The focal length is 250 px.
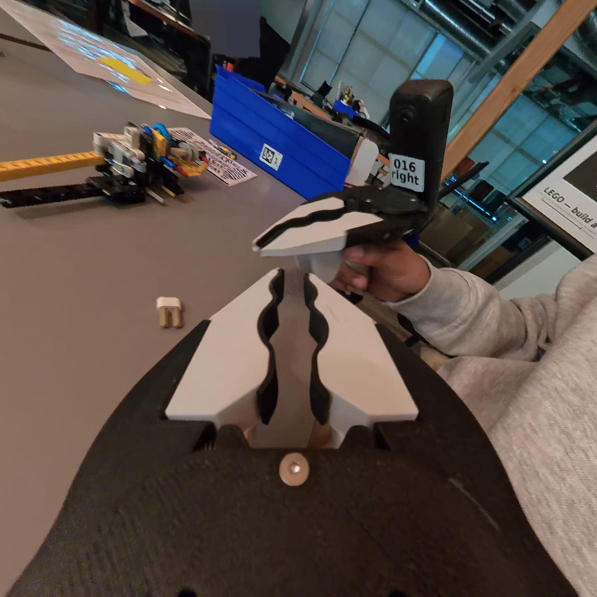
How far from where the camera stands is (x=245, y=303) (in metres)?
0.105

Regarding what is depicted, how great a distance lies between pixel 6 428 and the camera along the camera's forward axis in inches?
4.18

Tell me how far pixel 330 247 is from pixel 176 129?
15.76 inches

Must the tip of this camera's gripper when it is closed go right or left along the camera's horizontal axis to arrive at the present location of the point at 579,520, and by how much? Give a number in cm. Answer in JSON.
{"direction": "right", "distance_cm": 12.5}

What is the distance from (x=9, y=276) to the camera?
0.480 ft

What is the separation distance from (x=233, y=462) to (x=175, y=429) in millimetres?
19

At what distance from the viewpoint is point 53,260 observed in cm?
16.6

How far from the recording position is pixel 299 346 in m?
0.223

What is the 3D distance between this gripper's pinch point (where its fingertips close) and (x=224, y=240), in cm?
15.6

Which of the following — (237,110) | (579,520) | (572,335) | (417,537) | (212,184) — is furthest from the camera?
(237,110)

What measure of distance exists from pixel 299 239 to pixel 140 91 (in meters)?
0.521

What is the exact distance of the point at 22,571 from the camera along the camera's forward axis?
0.086 meters

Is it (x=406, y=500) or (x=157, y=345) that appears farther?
(x=157, y=345)

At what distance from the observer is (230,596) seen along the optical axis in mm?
37

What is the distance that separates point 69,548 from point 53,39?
28.09 inches

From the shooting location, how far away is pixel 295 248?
18.6 centimetres

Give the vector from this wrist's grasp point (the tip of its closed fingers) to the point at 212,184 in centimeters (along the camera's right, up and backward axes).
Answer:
(-12.1, 14.7, -20.1)

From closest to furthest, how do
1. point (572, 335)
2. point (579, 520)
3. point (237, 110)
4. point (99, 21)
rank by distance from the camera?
1. point (579, 520)
2. point (572, 335)
3. point (237, 110)
4. point (99, 21)

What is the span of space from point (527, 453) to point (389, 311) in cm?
21.5

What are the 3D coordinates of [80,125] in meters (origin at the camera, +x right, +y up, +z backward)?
(-0.251, 0.200, -0.289)

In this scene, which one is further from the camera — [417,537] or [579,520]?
[579,520]

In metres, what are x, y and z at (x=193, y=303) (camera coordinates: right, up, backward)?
(-0.083, -0.004, -0.198)

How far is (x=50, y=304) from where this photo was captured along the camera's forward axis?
147mm

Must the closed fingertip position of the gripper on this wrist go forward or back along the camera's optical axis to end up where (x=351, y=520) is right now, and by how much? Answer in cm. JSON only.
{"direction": "back", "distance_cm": 10.9}

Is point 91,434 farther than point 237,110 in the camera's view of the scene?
No

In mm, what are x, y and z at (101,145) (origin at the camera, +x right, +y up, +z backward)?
(-176, 136, -223)
